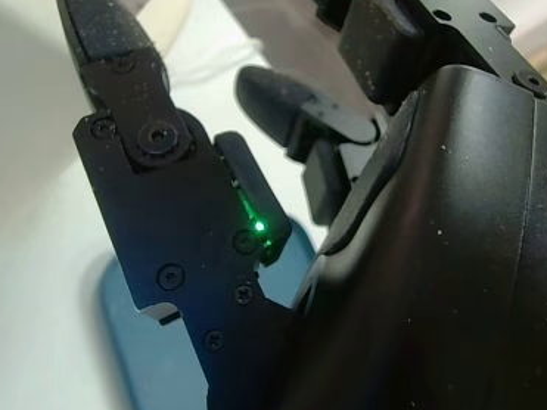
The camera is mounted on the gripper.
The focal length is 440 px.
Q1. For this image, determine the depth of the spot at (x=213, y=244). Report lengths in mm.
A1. about 73mm

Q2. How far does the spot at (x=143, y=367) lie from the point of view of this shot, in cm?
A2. about 28.4cm

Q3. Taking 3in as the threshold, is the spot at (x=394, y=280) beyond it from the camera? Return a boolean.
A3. false

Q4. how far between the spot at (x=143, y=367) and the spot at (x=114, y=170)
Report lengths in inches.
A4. about 9.4in

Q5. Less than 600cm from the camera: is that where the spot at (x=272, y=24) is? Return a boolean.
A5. true

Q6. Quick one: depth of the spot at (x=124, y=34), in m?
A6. about 0.088m

